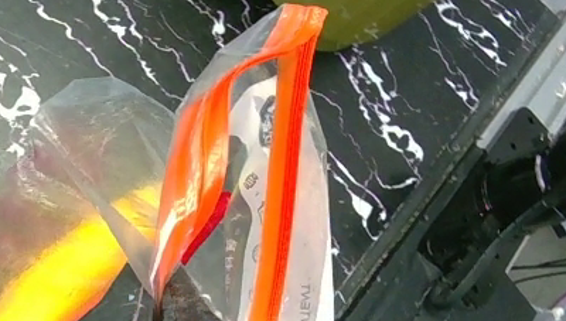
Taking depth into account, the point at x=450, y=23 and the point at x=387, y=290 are 272mm apart.
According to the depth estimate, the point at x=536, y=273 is 552mm from the camera.
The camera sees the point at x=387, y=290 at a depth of 475mm.
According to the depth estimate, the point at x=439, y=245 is 507mm from the camera.
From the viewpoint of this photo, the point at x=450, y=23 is 610mm away.
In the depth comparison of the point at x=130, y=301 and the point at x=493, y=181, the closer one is the point at x=130, y=301.
